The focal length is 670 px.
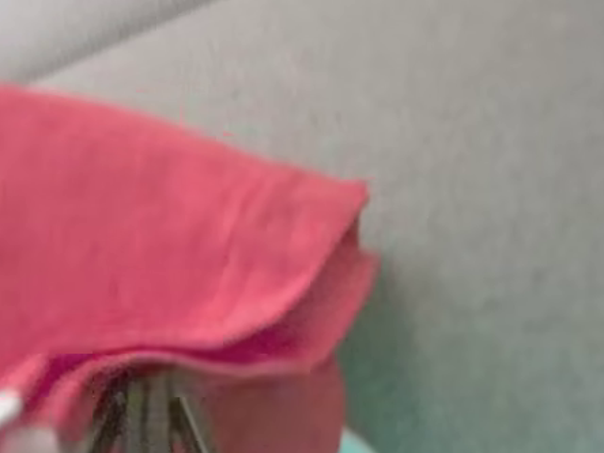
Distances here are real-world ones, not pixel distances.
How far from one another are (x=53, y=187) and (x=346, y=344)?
8.4 cm

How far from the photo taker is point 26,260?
0.404ft

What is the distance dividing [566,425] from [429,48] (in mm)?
160

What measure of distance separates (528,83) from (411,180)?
0.172 ft

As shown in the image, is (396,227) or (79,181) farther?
(396,227)

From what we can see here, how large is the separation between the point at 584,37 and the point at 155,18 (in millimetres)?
401

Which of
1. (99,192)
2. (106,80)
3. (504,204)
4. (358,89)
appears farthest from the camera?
(106,80)

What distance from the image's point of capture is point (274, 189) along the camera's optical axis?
13.5cm

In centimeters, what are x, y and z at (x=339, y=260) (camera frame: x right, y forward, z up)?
(0.7, 13.8, -0.7)

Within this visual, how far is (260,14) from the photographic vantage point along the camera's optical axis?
1.153 ft

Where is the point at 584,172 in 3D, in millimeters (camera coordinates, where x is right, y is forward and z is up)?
(72, 200, 14)

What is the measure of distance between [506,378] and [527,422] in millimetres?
11

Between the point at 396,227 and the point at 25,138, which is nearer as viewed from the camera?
the point at 25,138

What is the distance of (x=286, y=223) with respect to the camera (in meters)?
0.131

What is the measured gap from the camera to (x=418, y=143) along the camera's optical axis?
22.7 centimetres

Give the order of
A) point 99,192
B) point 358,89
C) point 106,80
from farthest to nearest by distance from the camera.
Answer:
point 106,80, point 358,89, point 99,192

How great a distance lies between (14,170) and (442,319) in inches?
4.17

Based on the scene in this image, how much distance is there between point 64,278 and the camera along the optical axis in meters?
0.122

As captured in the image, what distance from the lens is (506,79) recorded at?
24.1 cm

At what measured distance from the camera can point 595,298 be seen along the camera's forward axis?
170mm

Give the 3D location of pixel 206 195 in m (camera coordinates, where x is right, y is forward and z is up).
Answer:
(-0.018, 0.132, 0.006)

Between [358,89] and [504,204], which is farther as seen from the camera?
[358,89]

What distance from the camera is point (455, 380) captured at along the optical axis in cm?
16.2
